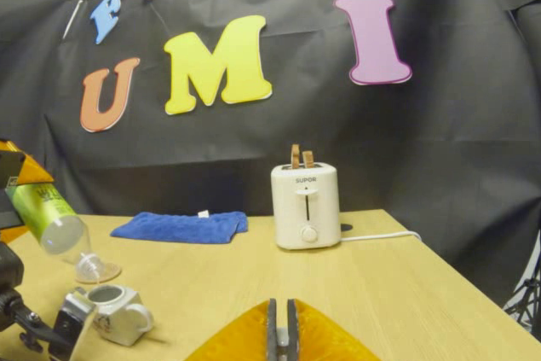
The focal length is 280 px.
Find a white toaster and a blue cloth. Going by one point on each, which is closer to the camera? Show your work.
White toaster: at (304, 186), depth: about 50.5 cm
Blue cloth: at (179, 229), depth: about 67.2 cm
Compare the depths: 50.5 < 67.2
Closer to the camera: white toaster
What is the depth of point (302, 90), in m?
0.70
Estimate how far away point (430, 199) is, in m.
0.71
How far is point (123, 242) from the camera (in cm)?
60.4
